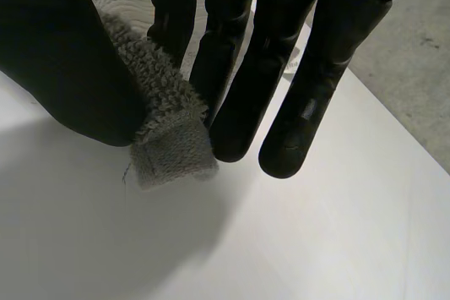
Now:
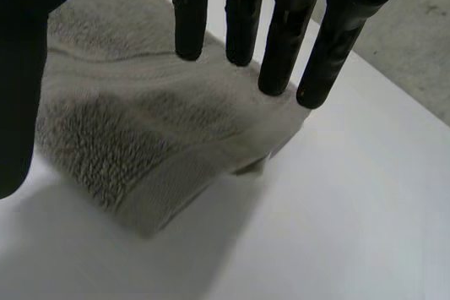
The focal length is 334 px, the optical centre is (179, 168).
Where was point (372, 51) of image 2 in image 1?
[368, 73]
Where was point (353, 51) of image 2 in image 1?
[350, 71]
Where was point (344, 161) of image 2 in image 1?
[339, 166]
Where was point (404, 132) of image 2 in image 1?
[392, 151]
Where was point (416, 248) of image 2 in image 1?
[398, 256]
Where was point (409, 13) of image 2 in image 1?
[406, 41]
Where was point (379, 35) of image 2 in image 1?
[376, 59]
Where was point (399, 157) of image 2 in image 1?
[387, 172]
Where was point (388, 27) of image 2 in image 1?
[385, 52]
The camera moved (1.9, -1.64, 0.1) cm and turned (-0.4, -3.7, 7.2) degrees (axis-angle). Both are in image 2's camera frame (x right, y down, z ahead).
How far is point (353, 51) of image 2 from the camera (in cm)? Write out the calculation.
Match in image 1: (350, 71)
Lens distortion: small
Without the rotation = (350, 71) rotated by (0.4, 3.7, -7.2) degrees = (364, 42)
Shift in x = 364 - 353 = 11 px
Pixels from centre = 364 - 179 = 185 px
Depth = (focal length × move right - pixels from centre × move ahead) / shift = (334 × 1.9 - 185 × 0.1) / 11 = (634.6 - 18.5) / 11 = 616.1 / 11 = 56.0 cm
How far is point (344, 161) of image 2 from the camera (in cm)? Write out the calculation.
Match in image 1: (339, 166)
Lens distortion: small
Without the rotation = (339, 166) rotated by (0.4, 3.7, -7.2) degrees = (365, 141)
Shift in x = 365 - 344 = 21 px
Pixels from centre = 365 - 179 = 186 px
Depth = (focal length × move right - pixels from centre × move ahead) / shift = (334 × 1.9 - 186 × 0.1) / 21 = (634.6 - 18.6) / 21 = 616 / 21 = 29.3 cm
